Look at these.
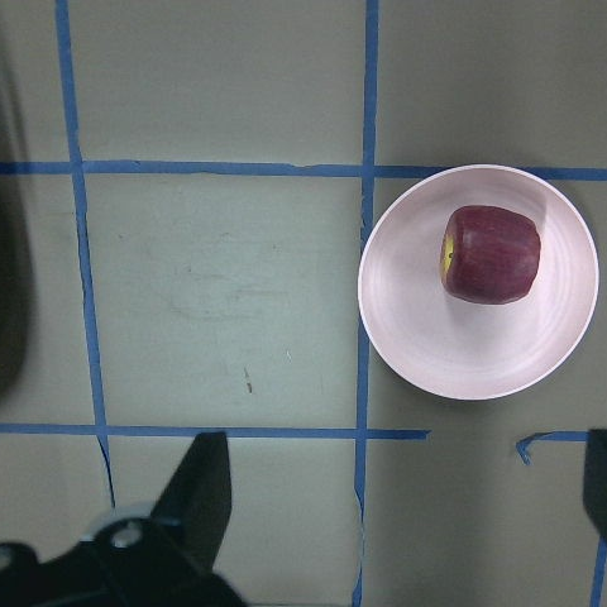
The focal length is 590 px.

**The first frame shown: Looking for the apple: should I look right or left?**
right

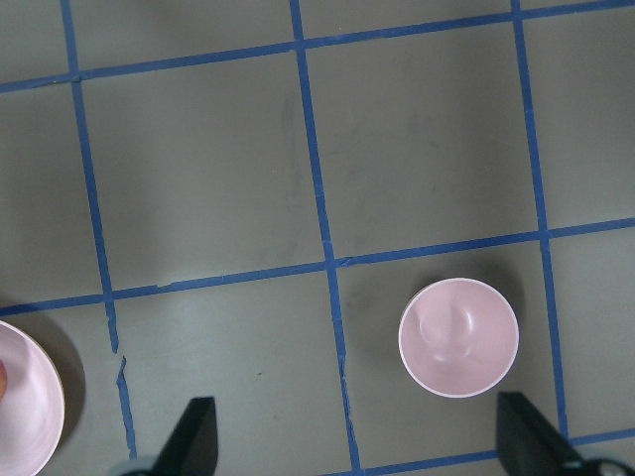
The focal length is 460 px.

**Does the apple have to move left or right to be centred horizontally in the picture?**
right

